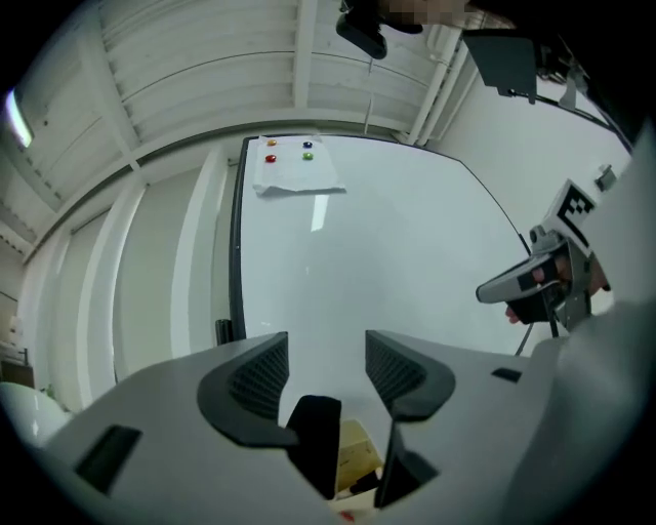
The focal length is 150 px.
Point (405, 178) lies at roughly 41.3 centimetres from the camera.
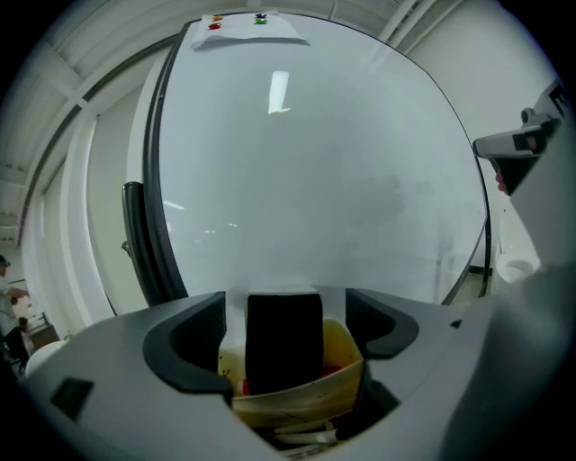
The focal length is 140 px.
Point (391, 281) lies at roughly 13.5 centimetres from the camera.
